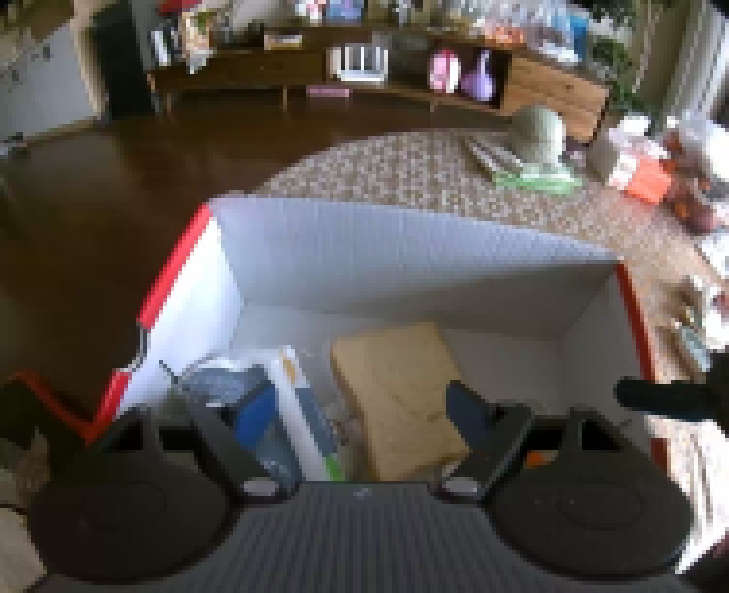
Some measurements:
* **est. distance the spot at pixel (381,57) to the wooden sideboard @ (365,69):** 0.11 m
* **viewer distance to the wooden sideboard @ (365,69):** 1.45 m
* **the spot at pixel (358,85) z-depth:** 1.45 m
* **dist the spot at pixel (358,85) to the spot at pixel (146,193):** 1.13 m
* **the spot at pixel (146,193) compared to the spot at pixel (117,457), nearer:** The spot at pixel (117,457)
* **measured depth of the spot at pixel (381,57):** 1.39 m
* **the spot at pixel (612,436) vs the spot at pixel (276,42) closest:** The spot at pixel (612,436)
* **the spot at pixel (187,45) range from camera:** 1.34 m
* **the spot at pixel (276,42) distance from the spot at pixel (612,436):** 1.88 m
